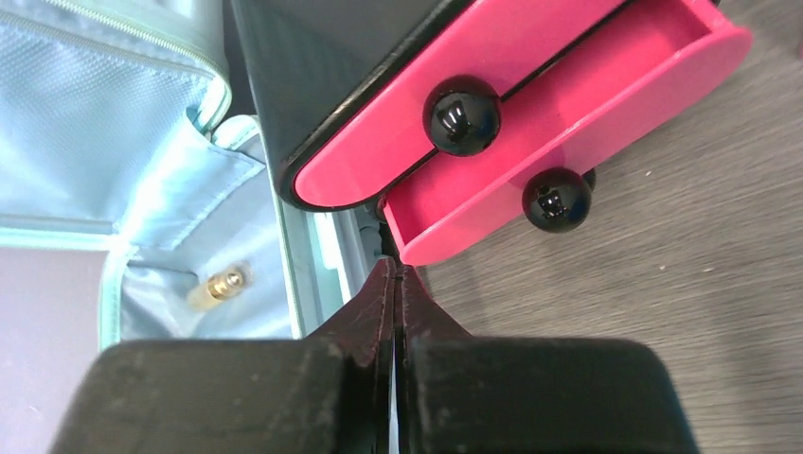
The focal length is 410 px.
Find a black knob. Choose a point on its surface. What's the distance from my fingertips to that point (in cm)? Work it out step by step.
Where the fingertips would meet: at (395, 274), depth: about 14.9 cm
Black knob: at (461, 106), depth: about 14.8 cm
Ahead = object depth - fingertip depth = 14.8 - 14.9 = -0.1 cm
Right of the fingertips: about 2.4 cm
Down from the fingertips: about -6.1 cm
Straight-line distance = sqrt(ahead^2 + right^2 + down^2) = sqrt((-0.1)^2 + 2.4^2 + (-6.1)^2) = 6.6 cm
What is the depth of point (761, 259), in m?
0.21
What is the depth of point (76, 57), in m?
0.29
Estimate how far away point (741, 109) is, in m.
0.22
